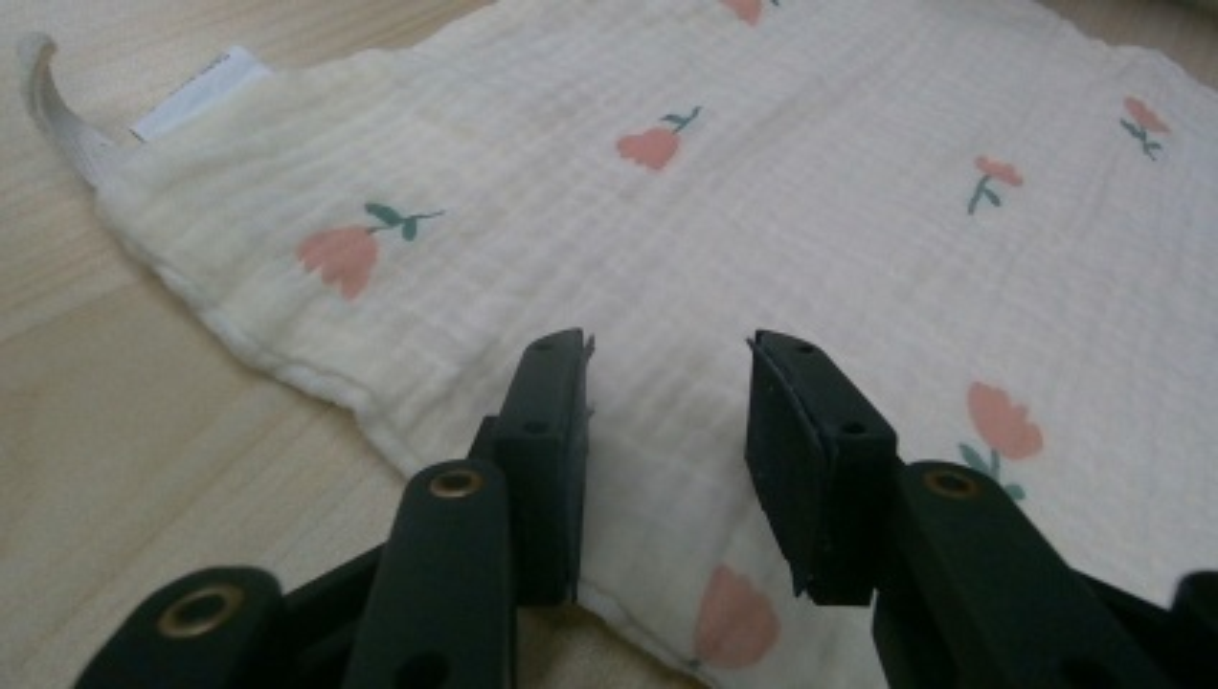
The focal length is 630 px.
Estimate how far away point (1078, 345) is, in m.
0.13
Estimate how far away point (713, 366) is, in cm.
10.5
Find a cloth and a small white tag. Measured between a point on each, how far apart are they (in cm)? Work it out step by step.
Cloth: at (897, 179), depth ≈ 16.3 cm
Small white tag: at (234, 67), depth ≈ 14.4 cm
Gap across the image ≈ 16.5 cm
Depth gap = 16.3 − 14.4 = 1.9 cm
Distance = √(gap across the image² + depth gap²) = √(16.5² + 1.9²) = 16.6 cm
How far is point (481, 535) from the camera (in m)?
0.06
